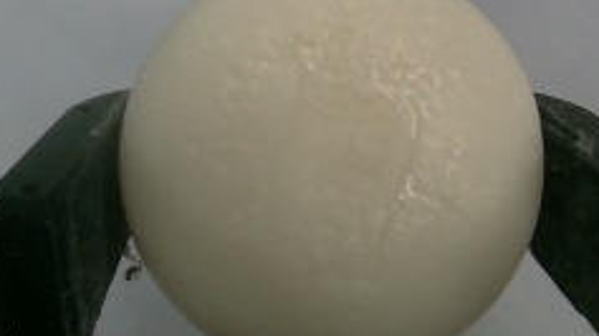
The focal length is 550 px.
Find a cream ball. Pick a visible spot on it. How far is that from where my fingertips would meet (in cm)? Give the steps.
Where the fingertips would meet: at (320, 130), depth ≈ 11.2 cm
Cream ball: at (332, 135), depth ≈ 7.2 cm
Ahead = object depth - fingertip depth = 7.2 - 11.2 = -4.0 cm
Right of the fingertips ≈ -0.2 cm
Down from the fingertips ≈ -0.2 cm
Straight-line distance = sqrt(ahead^2 + right^2 + down^2) = sqrt((-4.0)^2 + (-0.2)^2 + (-0.2)^2) = 4.0 cm
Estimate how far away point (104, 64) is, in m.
0.162
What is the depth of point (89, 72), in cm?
16.2
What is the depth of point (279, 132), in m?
0.072
